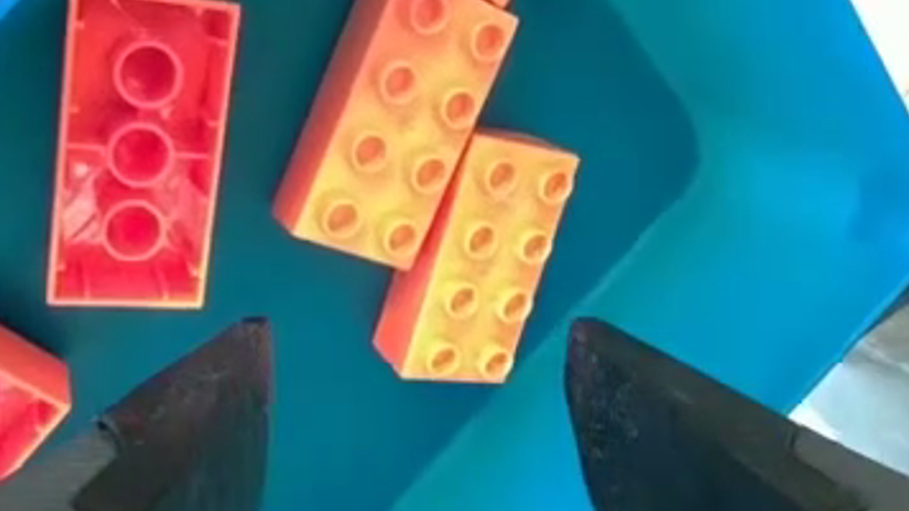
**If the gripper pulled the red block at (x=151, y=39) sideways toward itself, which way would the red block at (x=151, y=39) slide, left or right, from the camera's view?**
right

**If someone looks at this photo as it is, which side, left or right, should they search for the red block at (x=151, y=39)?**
left

